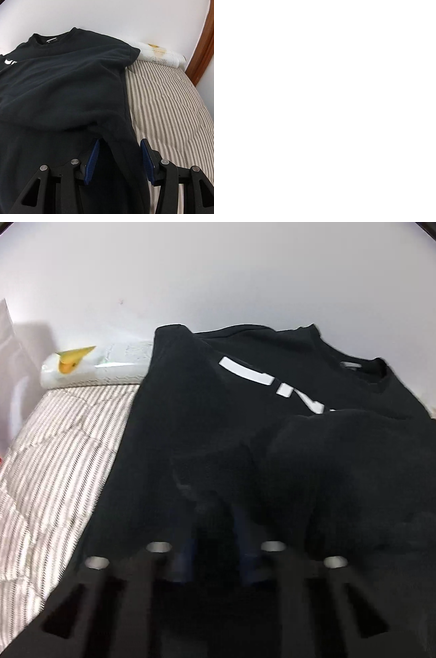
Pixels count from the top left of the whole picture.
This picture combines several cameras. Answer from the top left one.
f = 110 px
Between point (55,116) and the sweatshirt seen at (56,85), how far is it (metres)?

~0.05 metres

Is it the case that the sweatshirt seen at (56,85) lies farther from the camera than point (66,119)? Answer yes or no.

yes

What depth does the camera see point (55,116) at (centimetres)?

~13 centimetres

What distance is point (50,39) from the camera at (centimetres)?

~29 centimetres

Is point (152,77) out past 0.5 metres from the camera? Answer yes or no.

no

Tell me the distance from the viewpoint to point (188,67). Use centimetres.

~35 centimetres

